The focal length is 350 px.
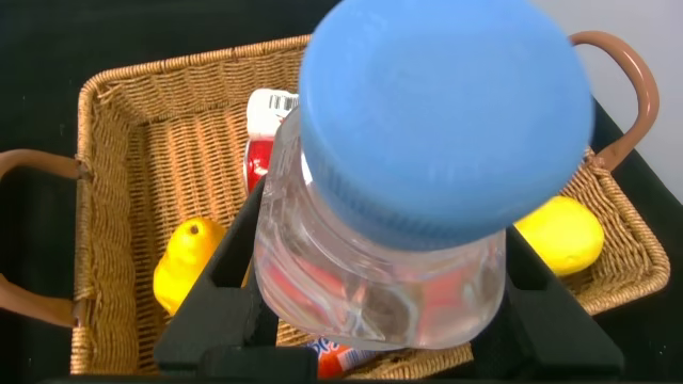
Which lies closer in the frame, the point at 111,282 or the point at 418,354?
the point at 418,354

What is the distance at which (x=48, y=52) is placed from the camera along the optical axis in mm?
406

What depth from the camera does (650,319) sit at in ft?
0.946

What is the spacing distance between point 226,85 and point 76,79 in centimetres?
18.8

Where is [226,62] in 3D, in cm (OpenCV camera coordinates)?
(-10.9, -12.8, 33.3)

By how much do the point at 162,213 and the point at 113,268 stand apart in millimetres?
70

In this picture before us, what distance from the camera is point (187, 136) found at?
35.6 cm

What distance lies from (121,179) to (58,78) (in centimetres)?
18.7

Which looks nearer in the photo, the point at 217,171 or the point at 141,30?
the point at 217,171

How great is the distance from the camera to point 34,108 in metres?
0.370

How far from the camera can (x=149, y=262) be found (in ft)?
0.970

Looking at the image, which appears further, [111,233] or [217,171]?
[217,171]

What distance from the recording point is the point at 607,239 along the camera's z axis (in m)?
0.281

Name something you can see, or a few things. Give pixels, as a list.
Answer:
- pale blue cap (448,107)

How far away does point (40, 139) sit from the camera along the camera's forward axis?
352mm

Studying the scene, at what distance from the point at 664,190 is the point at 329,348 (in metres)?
0.375

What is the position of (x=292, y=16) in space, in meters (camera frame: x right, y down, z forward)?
(-0.060, -0.232, 0.448)

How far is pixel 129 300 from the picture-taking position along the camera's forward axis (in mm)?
268
